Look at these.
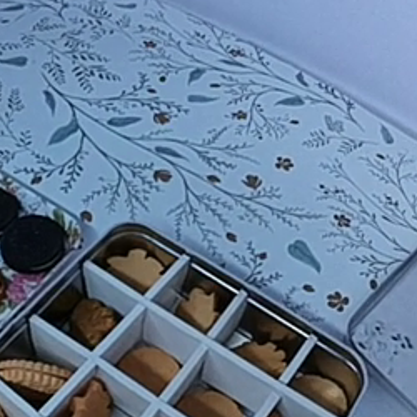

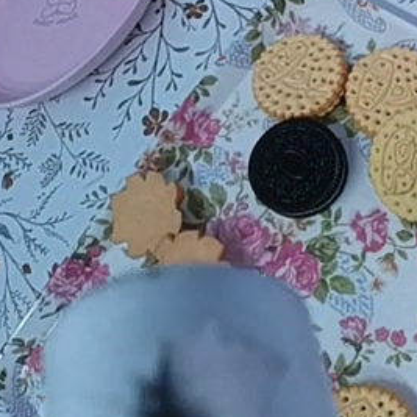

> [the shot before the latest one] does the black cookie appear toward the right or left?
left
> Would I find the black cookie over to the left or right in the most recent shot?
right
